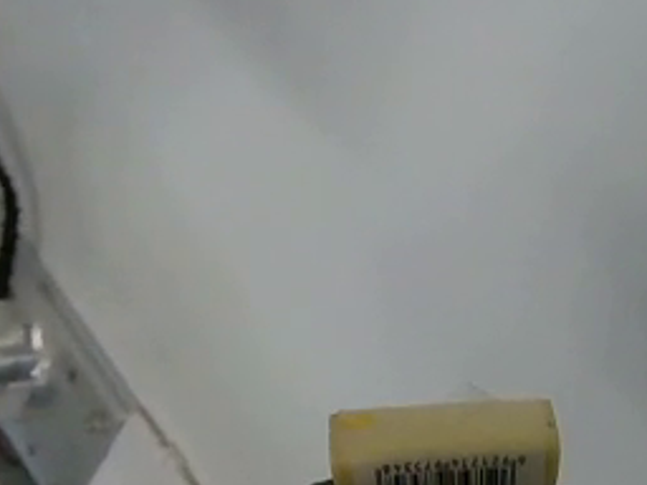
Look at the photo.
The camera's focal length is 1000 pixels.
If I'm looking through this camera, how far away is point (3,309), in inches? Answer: Approximately 20.9 inches
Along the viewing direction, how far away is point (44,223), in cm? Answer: Approximately 53.3 centimetres
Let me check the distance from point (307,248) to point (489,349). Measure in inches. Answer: Approximately 3.7 inches
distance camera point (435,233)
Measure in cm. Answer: Approximately 36.9 centimetres
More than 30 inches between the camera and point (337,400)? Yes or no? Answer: No
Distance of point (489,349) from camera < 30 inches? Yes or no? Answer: Yes
